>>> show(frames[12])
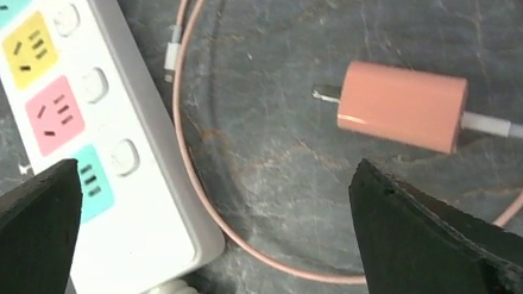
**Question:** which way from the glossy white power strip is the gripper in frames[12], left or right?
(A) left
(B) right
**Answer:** B

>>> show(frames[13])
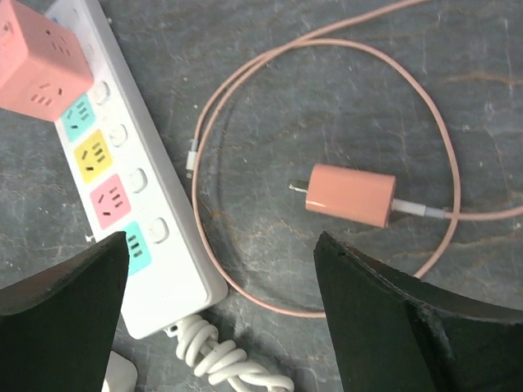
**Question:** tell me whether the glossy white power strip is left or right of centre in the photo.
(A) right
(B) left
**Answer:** B

